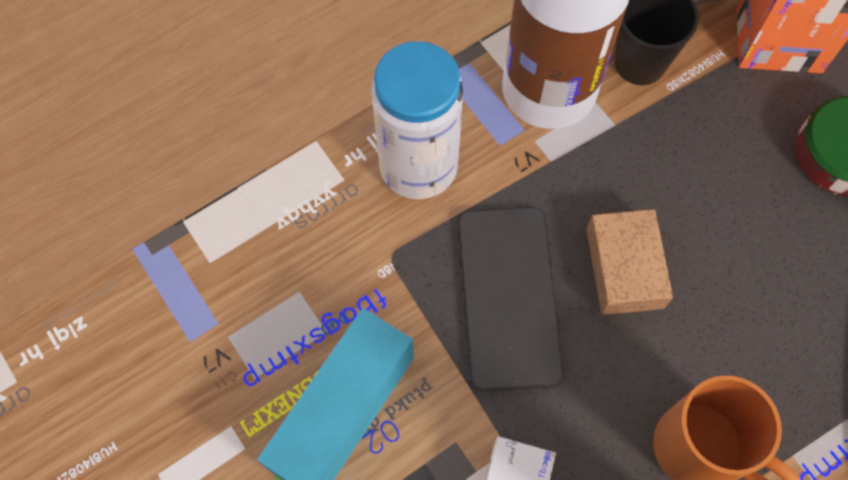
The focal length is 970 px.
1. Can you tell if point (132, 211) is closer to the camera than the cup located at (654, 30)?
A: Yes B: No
B
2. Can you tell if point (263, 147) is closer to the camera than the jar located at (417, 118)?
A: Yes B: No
B
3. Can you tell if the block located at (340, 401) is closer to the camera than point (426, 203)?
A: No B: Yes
B
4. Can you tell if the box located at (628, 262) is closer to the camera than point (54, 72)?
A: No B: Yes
B
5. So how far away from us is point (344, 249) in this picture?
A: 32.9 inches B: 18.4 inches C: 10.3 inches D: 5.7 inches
A
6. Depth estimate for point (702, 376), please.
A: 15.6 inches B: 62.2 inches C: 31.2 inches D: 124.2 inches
C
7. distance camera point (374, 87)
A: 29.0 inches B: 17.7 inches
A
